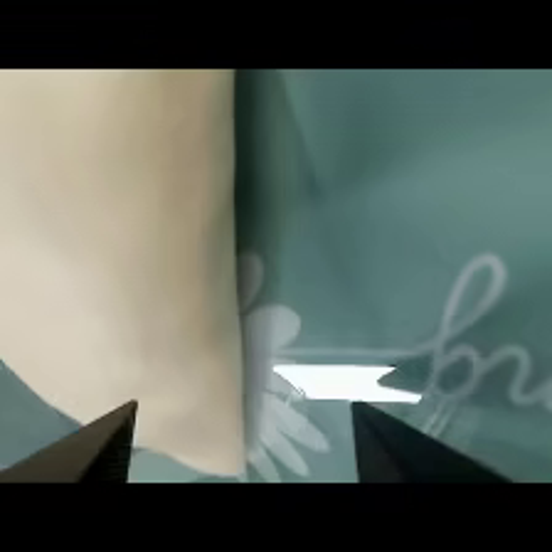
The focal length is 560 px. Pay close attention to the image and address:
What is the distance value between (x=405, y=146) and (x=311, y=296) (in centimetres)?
6.0

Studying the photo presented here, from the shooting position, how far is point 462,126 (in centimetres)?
12.8

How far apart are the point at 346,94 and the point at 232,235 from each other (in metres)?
0.058

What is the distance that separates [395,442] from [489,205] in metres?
0.069

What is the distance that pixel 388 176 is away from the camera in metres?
0.145

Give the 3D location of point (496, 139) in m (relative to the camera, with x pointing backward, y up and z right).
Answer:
(-0.125, 0.037, 0.057)

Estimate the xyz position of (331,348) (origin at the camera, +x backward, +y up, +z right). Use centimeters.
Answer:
(-18.9, -1.4, 3.1)

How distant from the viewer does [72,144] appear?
167 mm

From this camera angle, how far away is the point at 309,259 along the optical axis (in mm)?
177

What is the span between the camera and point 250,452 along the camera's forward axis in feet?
0.792

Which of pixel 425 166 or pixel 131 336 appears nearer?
pixel 425 166

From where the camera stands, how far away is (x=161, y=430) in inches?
8.68

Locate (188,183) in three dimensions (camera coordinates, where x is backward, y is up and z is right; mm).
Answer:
(-168, 37, -15)

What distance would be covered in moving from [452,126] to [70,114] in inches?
4.08

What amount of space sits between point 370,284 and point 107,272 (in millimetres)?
85

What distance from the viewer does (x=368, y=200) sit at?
153mm

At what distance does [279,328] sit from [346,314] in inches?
1.20

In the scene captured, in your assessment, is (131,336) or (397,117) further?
(131,336)

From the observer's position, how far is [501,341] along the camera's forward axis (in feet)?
0.485

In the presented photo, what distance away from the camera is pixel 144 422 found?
22.0 centimetres

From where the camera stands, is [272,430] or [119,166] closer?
[119,166]
